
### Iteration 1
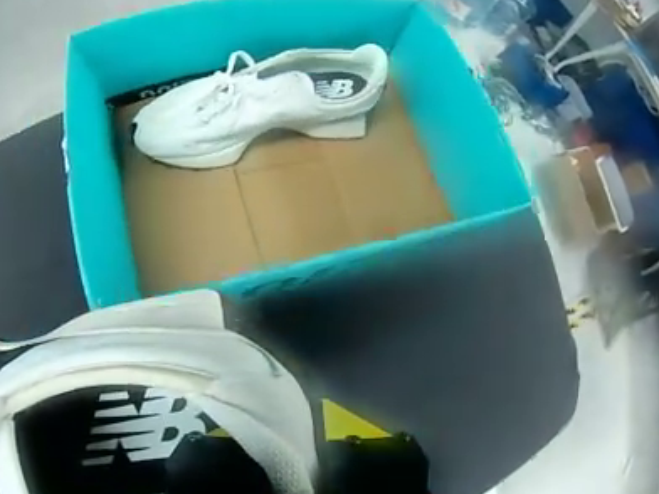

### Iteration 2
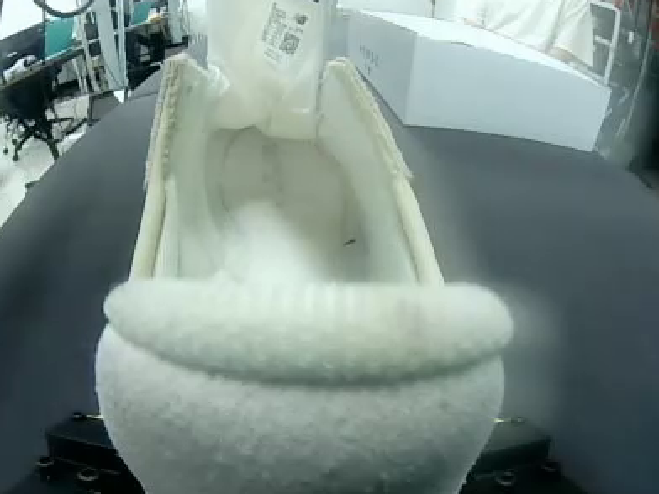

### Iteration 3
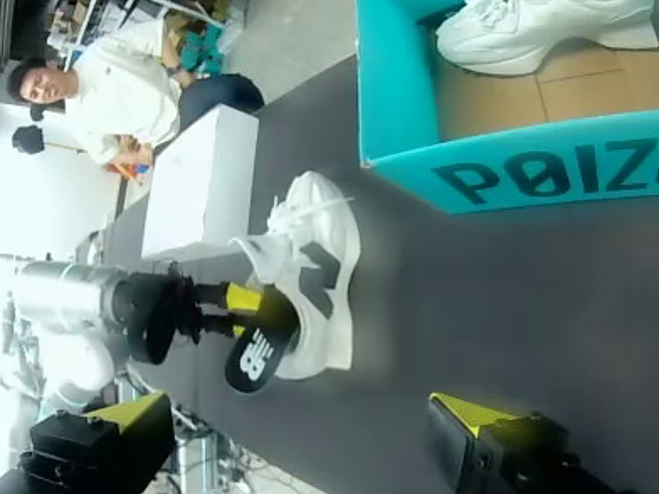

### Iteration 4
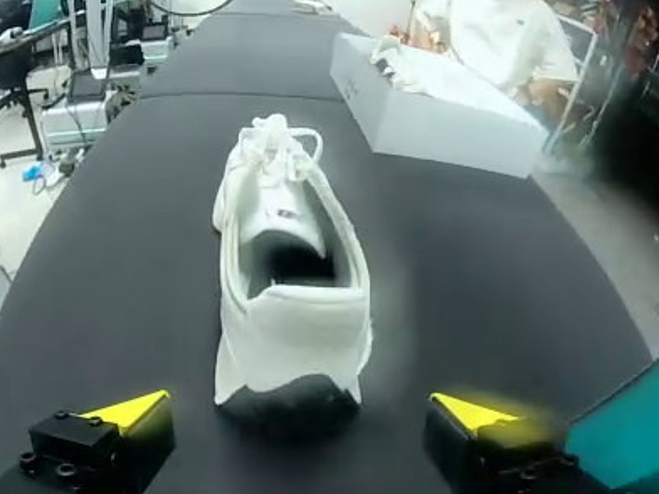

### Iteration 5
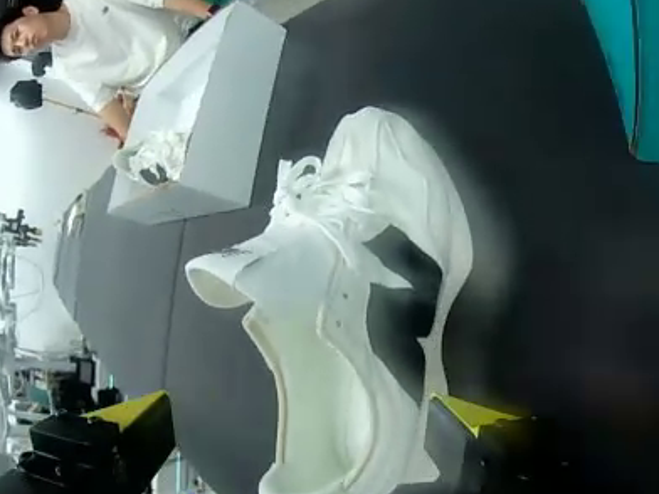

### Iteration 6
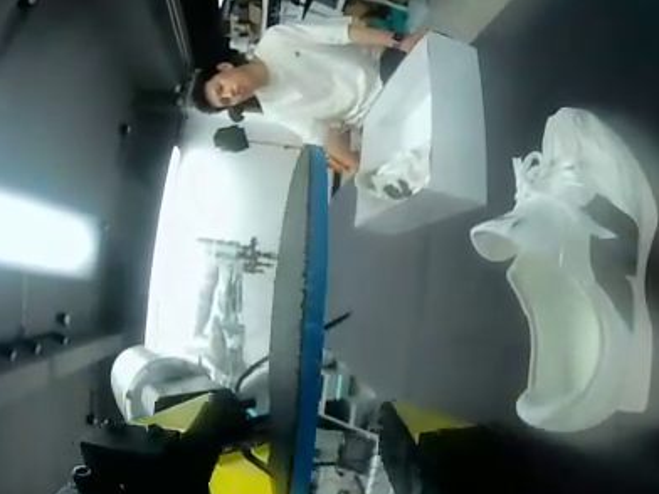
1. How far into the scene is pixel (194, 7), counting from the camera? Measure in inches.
143.4 inches
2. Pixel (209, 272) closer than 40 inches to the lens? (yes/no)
No
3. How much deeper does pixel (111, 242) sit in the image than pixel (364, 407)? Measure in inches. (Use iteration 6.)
69.6 inches
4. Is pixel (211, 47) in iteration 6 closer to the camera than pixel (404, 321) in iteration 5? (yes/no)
No
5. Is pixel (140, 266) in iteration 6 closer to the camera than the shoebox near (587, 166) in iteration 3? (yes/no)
No
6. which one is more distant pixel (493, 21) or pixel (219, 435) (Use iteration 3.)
Pixel (219, 435)
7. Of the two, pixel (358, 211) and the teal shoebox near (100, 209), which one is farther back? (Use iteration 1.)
Pixel (358, 211)
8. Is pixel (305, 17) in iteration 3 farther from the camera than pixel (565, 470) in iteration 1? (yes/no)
Yes
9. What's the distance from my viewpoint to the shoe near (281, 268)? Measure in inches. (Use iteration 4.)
8.7 inches
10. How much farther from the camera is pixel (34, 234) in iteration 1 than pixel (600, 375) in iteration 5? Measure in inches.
6.5 inches
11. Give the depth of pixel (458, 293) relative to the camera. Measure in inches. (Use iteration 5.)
9.3 inches
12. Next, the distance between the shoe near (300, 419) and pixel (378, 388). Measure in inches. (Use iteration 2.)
0.4 inches
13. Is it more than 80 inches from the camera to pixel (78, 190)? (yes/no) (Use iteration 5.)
Yes
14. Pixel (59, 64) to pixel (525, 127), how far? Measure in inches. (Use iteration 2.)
94.8 inches
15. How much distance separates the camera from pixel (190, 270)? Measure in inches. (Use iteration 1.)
14.2 inches
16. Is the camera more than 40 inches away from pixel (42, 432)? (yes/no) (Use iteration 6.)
Yes
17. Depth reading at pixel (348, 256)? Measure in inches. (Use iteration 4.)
8.0 inches
